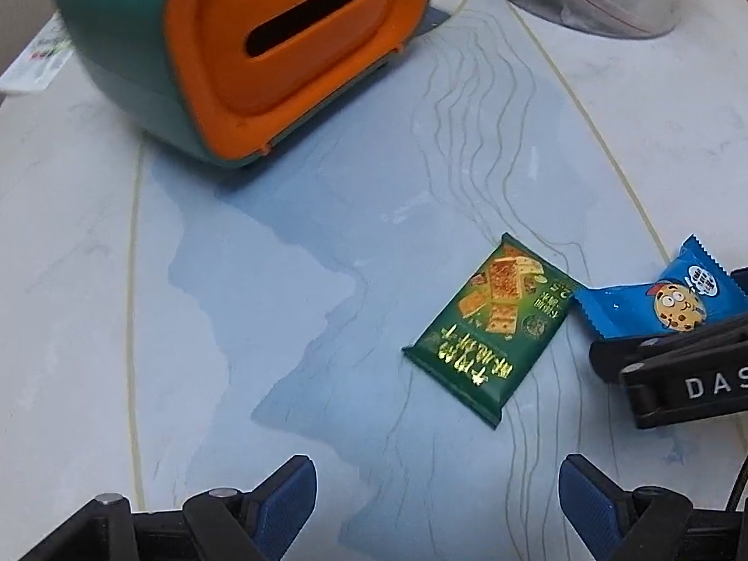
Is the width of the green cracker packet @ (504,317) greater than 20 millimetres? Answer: yes
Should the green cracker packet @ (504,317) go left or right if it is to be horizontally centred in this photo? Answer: left
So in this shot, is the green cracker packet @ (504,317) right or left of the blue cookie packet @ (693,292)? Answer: left
